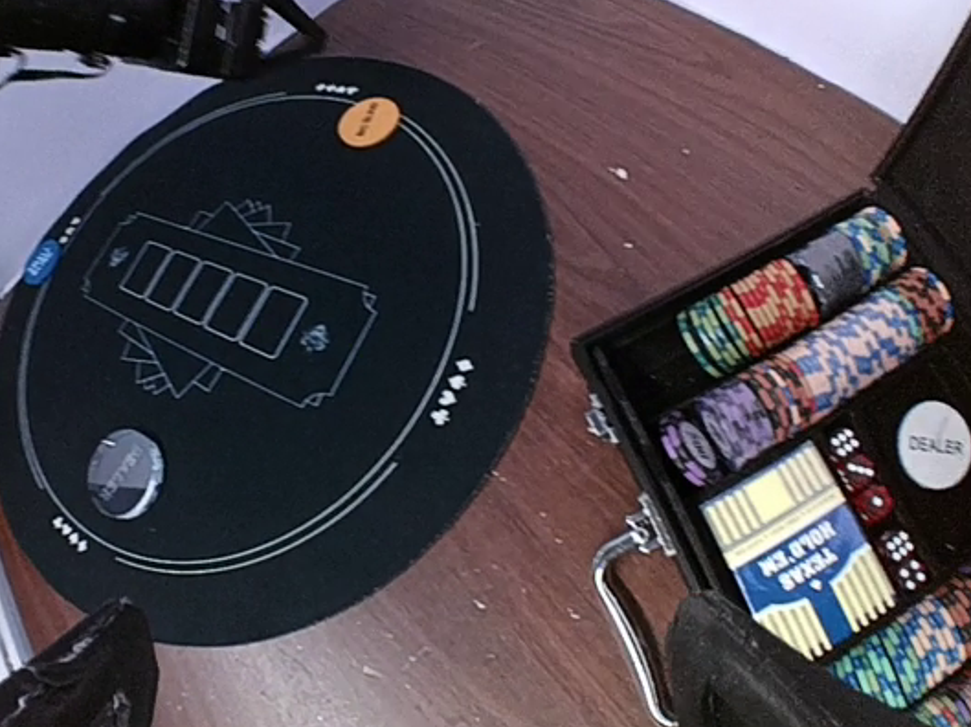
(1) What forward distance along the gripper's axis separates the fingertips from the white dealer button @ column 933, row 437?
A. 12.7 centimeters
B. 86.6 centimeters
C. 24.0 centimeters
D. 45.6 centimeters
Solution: A
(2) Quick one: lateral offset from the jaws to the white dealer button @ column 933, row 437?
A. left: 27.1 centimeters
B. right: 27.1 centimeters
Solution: B
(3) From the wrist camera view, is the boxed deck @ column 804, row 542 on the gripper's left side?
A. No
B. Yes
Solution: A
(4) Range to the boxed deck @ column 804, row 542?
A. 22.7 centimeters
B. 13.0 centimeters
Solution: A
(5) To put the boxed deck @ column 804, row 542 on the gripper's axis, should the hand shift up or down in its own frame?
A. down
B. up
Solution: A
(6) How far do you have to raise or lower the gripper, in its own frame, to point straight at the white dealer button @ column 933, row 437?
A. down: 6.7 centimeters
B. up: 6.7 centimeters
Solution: A
